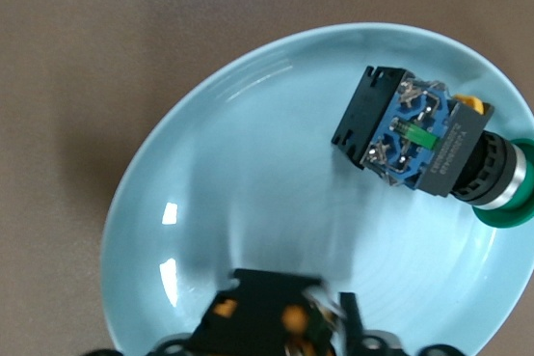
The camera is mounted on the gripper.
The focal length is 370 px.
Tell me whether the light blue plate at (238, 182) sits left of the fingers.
yes
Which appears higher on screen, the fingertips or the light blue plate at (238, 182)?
the light blue plate at (238, 182)
